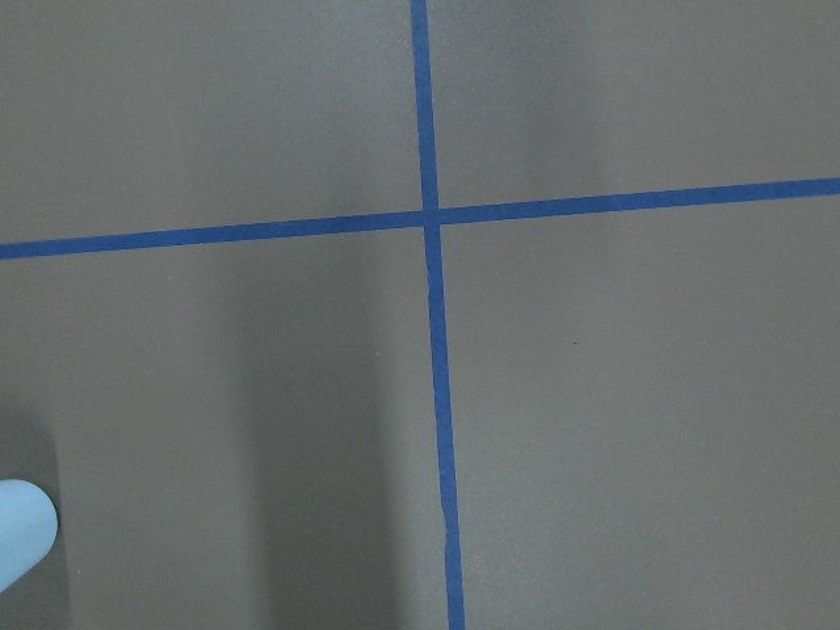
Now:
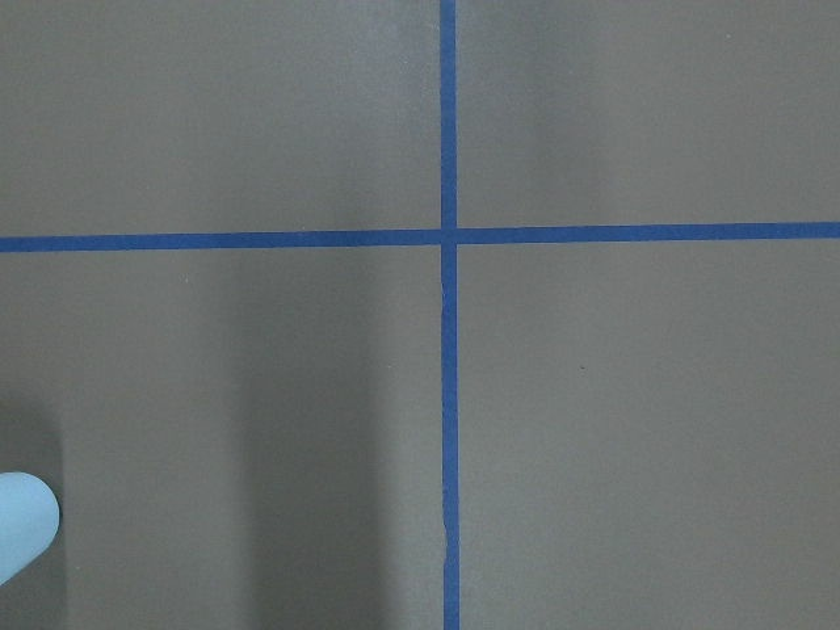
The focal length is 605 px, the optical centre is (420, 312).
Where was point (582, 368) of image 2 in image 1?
[574, 343]
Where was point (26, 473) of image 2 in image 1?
[21, 479]
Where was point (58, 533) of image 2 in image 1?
[57, 538]
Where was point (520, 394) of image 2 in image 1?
[513, 374]
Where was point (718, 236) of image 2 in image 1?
[708, 201]
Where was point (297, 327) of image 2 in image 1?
[283, 318]
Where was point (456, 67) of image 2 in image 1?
[429, 44]
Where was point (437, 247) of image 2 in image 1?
[420, 229]
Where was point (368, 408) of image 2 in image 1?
[359, 397]
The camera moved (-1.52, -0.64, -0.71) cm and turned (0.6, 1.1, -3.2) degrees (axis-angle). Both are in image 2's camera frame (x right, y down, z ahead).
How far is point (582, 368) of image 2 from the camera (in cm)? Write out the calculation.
Match in image 1: (574, 343)
Lens distortion: small
Without the rotation = (574, 343) rotated by (-0.6, -1.1, 3.2) degrees = (560, 357)
Shift in x = 560 − 582 = -22 px
Pixels from centre = 560 − 420 = 140 px
Depth = (focal length × move right − pixels from centre × move ahead) / shift = (605 × (-1.52) − 140 × (-0.71)) / (-22) = (-919.6 − (-99.4)) / (-22) = -820.2 / (-22) = 37.3 cm
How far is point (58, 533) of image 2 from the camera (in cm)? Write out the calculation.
Match in image 1: (57, 538)
Lens distortion: small
Without the rotation = (57, 538) rotated by (-0.6, -1.1, 3.2) degrees = (27, 527)
Shift in x = 27 − 58 = -31 px
Pixels from centre = 27 − 420 = -393 px
Depth = (focal length × move right − pixels from centre × move ahead) / shift = (605 × (-1.52) − (-393) × (-0.71)) / (-31) = (-919.6 − 279.03) / (-31) = -1198.63 / (-31) = 38.7 cm
